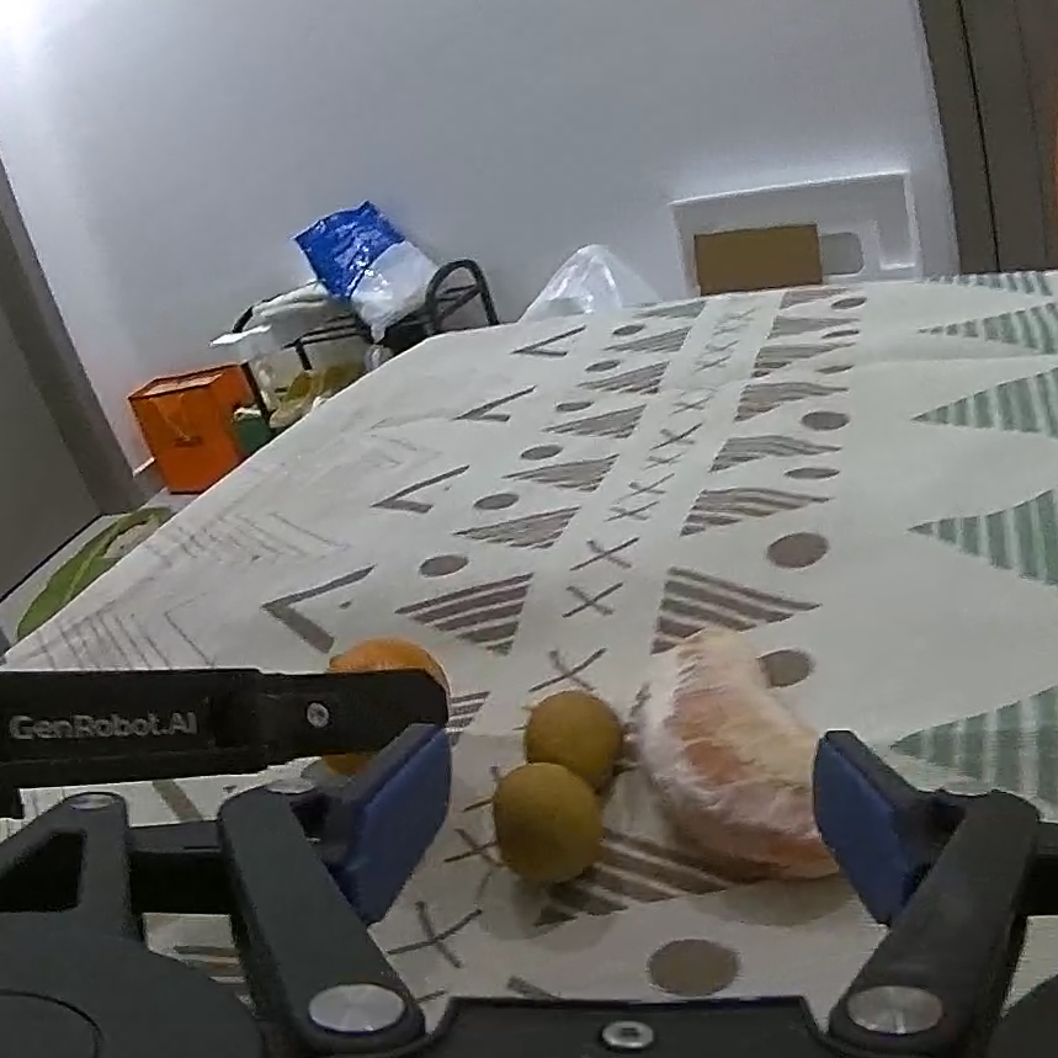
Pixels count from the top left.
Straight-line distance, the small brown-green round fruit at (x=543, y=808) to the peeled segment at (x=728, y=758): 4.3 cm.
Width-wise, the small brown-green round fruit at (x=543, y=808) comes in at 2.4 cm.
The small brown-green round fruit at (x=543, y=808) appears at a camera distance of 19.9 cm.
